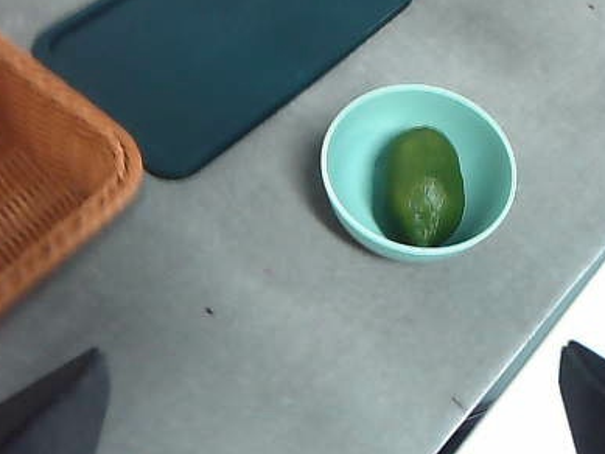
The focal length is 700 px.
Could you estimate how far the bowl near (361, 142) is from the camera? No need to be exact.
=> 47 centimeters
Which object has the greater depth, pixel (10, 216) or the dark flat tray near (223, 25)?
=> The dark flat tray near (223, 25)
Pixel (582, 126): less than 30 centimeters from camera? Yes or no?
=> No
